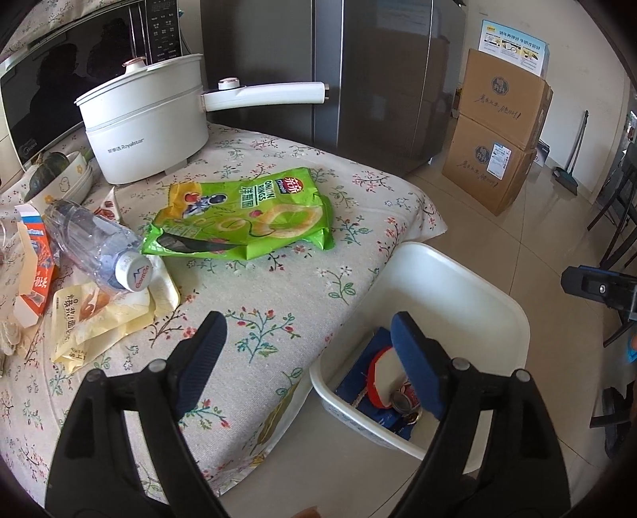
<question>Along the camera's depth axis, how much farther is pixel x=390, y=290 than pixel x=189, y=314?</question>
<answer>0.186 m.</answer>
<question>How distant is pixel x=308, y=189 from pixel x=189, y=314?</question>
<answer>0.173 m.</answer>
<question>Give me the depth of pixel x=243, y=356.</question>
<answer>0.154 m.</answer>
<question>Order pixel x=243, y=314 and pixel x=308, y=189 by distance to the camera: which is closest?</question>
<answer>Pixel x=243, y=314.</answer>
<question>What is the direct line distance between pixel x=114, y=289 and pixel x=390, y=290?</question>
<answer>0.363 m.</answer>
<question>Which is the more distant of pixel x=114, y=289 and pixel x=110, y=203?</question>
<answer>Pixel x=110, y=203.</answer>
<question>Report the point-to-point distance between pixel x=243, y=356 and pixel x=243, y=314.</question>
<answer>0.034 m.</answer>
